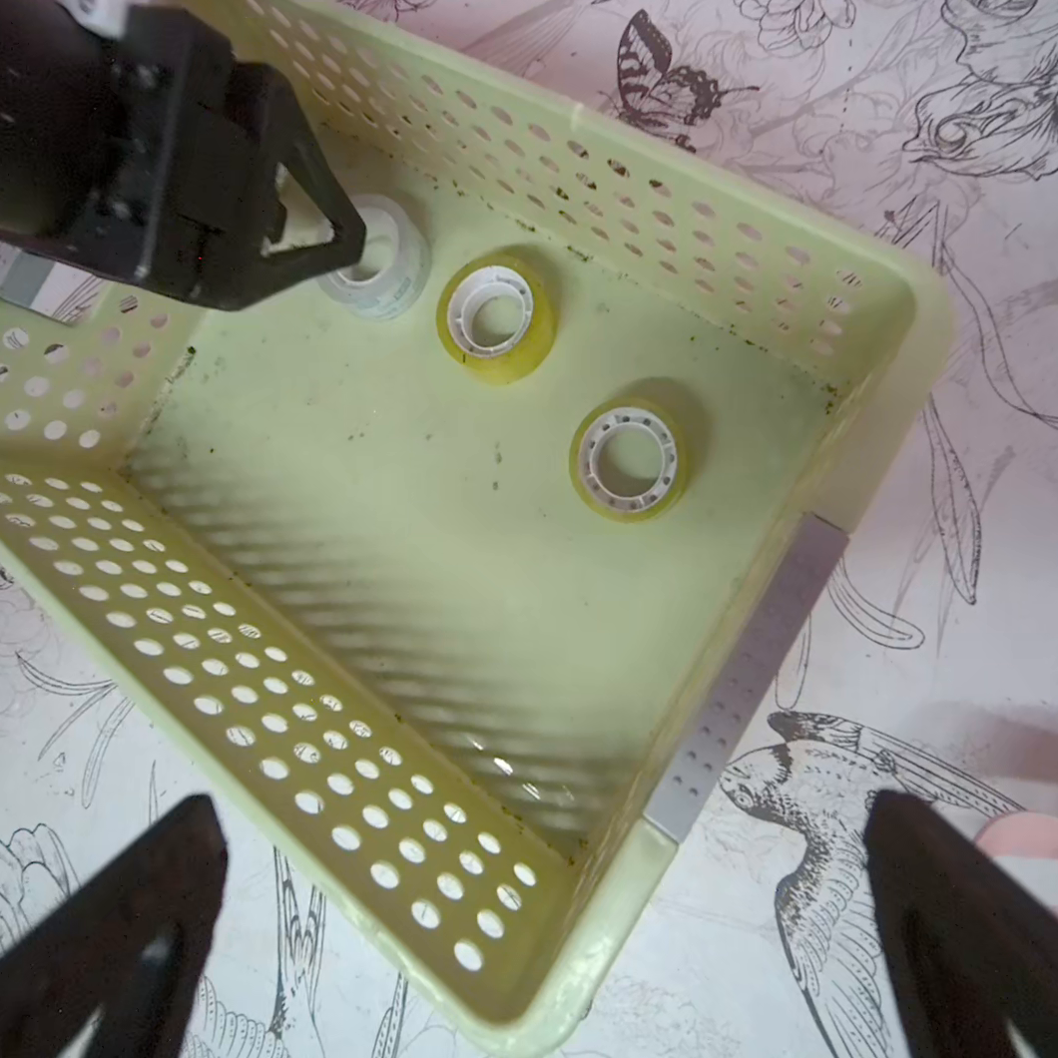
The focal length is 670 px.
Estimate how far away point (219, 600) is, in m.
0.28
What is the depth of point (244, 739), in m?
0.21
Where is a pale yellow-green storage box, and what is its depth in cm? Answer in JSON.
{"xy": [461, 675], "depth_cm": 26.3}
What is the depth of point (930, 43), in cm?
25.9
